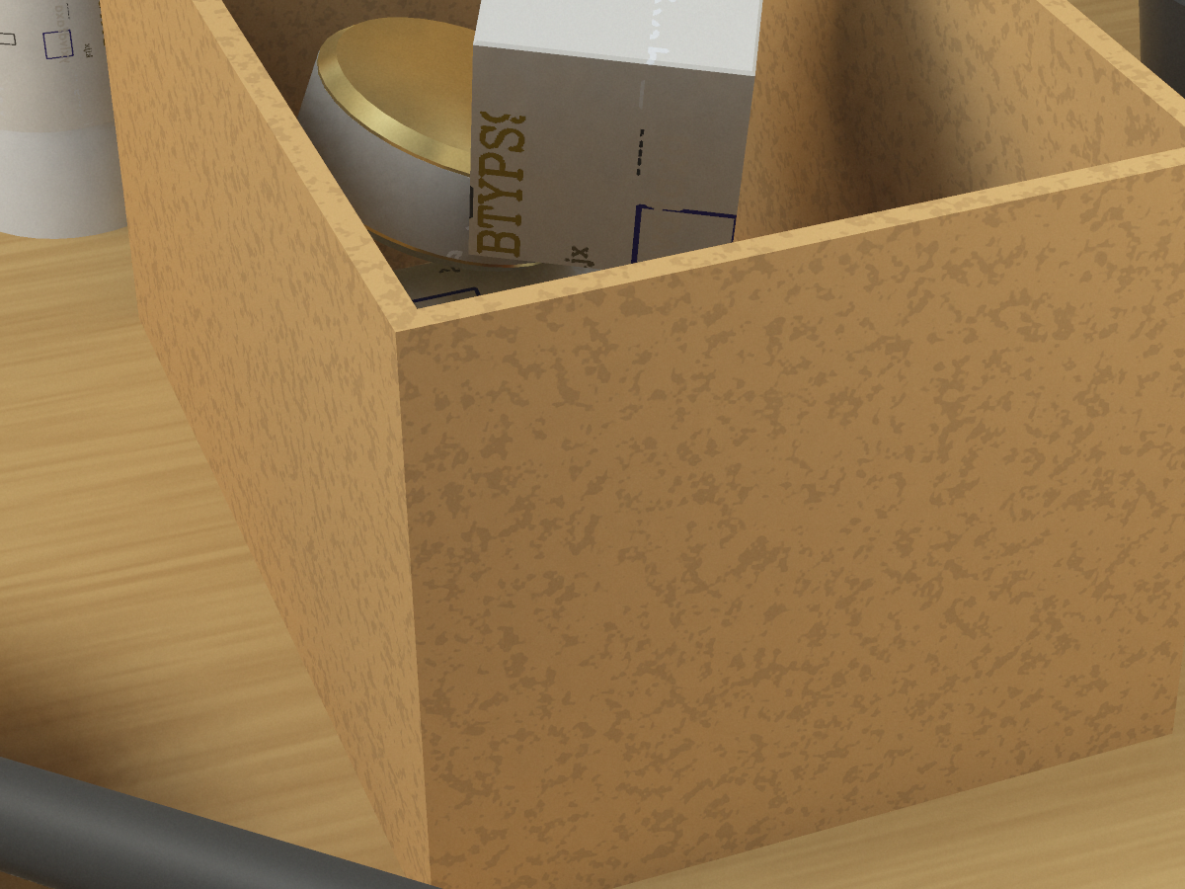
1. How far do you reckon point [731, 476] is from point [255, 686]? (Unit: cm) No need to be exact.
18 centimeters
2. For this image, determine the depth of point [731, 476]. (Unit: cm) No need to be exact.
64 centimeters
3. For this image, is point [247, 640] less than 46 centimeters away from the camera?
Nope
